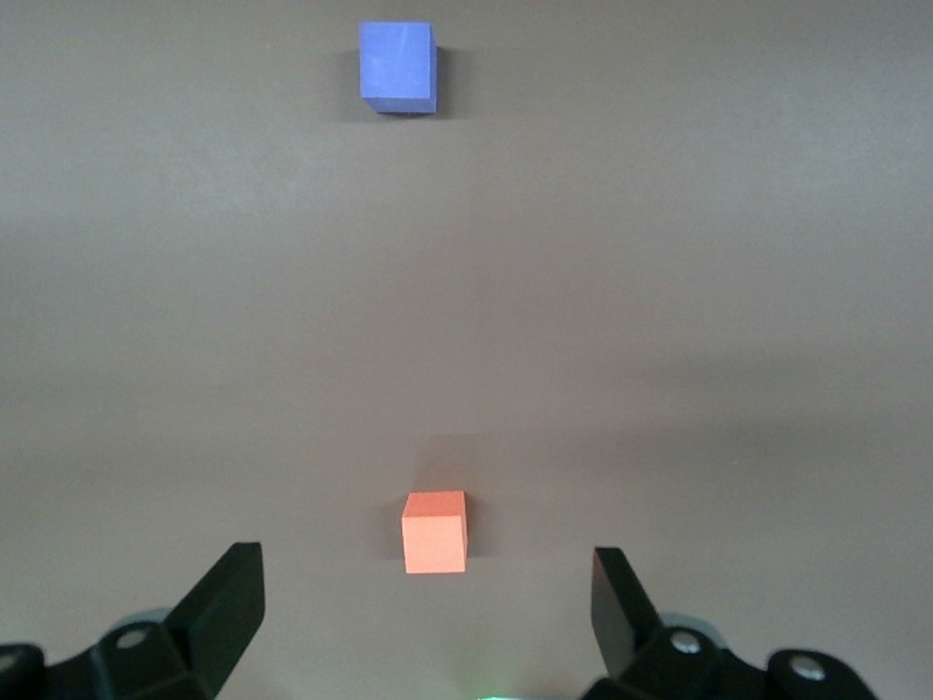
Question: What would it take, sideways and vertically, for the arm to point at the purple block @ (x=397, y=66)? Answer in a sentence.
Answer: Getting the TCP in line with the purple block @ (x=397, y=66) takes 48 mm left and 265 mm up.

Question: If the hand keeps moving straight where it points, how far until the fingertips are level with the orange block @ (x=435, y=533)? Answer in a sentence.
Answer: The remaining forward travel before the fingers are even with the orange block @ (x=435, y=533) is 388 mm.

Question: I need the approach-axis distance from the fingertips to the purple block @ (x=397, y=66). Answer in a sentence.
Answer: The forward offset of the purple block @ (x=397, y=66) from the gripper's fingertips along the gripper's axis is 348 mm.

